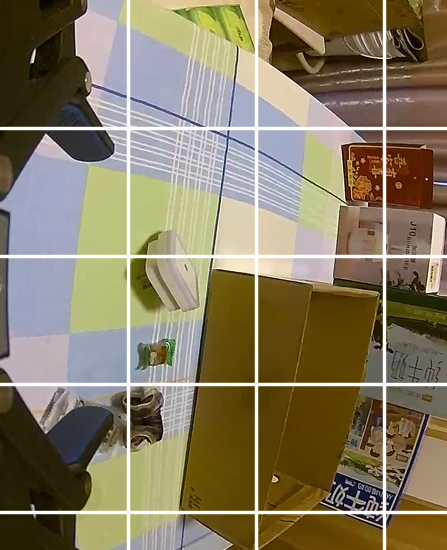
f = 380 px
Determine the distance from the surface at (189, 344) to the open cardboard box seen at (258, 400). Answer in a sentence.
The 3D distance between the surface at (189, 344) and the open cardboard box seen at (258, 400) comes to 10.5 cm.
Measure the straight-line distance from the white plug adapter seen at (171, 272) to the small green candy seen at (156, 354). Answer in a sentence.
distance from the white plug adapter seen at (171, 272) to the small green candy seen at (156, 354) is roughly 10.5 cm
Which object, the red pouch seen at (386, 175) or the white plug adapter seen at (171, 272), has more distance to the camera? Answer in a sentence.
Of the red pouch seen at (386, 175) and the white plug adapter seen at (171, 272), the more remote from the camera is the red pouch.
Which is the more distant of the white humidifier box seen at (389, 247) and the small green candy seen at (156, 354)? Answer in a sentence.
Seen from the camera, of the white humidifier box seen at (389, 247) and the small green candy seen at (156, 354) the further one is the white humidifier box.
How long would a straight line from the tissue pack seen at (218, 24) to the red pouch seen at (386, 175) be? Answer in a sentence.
The straight-line distance between the tissue pack seen at (218, 24) and the red pouch seen at (386, 175) is 43.0 cm.
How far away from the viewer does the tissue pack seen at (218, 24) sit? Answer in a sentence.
The tissue pack seen at (218, 24) lies at roughly 61.6 cm from the camera.
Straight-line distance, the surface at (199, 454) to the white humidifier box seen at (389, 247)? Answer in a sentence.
Taking depth into account, the surface at (199, 454) and the white humidifier box seen at (389, 247) are 45.3 cm apart.
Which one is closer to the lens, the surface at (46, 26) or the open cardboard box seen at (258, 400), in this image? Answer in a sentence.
Of the surface at (46, 26) and the open cardboard box seen at (258, 400), the lower depth value goes to the surface at (46, 26).
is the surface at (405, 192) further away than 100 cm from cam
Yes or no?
No
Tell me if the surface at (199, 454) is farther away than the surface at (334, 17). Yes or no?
No
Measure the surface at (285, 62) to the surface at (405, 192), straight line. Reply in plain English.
Straight-line distance, the surface at (285, 62) to the surface at (405, 192): 120.9 cm.
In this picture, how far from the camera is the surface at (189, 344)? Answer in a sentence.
The camera's distance to the surface at (189, 344) comes out to 43.0 cm.
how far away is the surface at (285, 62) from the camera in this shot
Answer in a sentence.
From the lens, the surface at (285, 62) is about 148.8 cm away.
